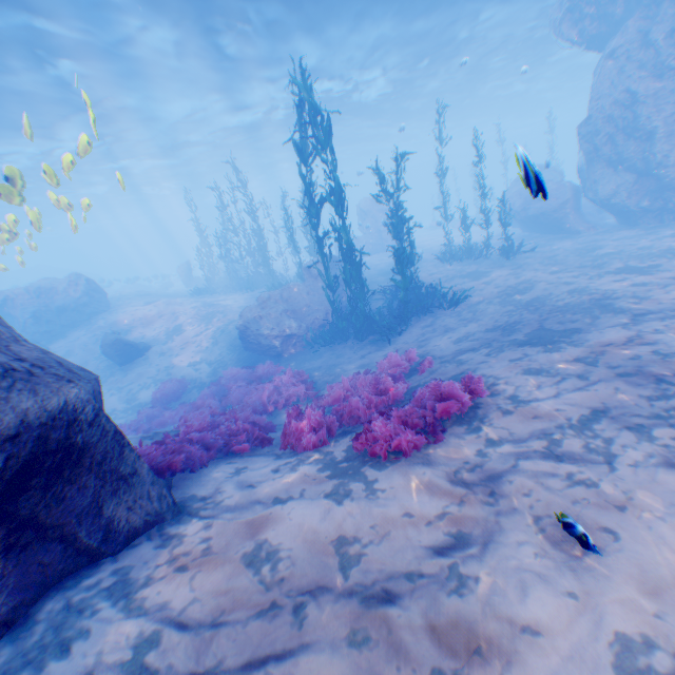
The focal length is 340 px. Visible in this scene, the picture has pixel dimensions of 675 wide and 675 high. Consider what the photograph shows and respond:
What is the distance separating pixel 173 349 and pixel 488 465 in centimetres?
1610

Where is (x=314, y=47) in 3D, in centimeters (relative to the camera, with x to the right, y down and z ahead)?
(-130, -1663, 1939)

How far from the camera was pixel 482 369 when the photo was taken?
22.8 feet

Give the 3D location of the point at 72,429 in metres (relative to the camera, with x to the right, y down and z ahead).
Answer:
(-2.60, 0.90, 3.30)

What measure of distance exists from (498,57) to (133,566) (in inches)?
1461

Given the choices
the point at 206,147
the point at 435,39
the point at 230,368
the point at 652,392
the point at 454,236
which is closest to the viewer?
the point at 652,392

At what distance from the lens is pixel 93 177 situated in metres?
34.8

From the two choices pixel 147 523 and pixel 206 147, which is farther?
pixel 206 147

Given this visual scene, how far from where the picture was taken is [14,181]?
23.6 ft

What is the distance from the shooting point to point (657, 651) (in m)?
2.22

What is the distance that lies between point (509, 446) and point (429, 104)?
136 feet

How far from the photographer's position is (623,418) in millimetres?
4316

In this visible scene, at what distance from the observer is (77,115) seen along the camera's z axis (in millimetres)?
21094

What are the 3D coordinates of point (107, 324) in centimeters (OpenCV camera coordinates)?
(-1330, -76, 1948)

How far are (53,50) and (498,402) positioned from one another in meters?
22.4

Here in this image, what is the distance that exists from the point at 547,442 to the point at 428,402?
5.24 feet

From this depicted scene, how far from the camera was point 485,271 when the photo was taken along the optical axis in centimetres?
1414

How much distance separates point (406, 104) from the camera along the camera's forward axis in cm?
3384

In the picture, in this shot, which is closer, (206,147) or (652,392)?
(652,392)

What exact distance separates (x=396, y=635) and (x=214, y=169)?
49.1 m

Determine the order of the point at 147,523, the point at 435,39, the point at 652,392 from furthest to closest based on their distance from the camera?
the point at 435,39 → the point at 652,392 → the point at 147,523

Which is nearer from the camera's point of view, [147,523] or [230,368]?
[147,523]

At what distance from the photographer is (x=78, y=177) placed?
33.7m
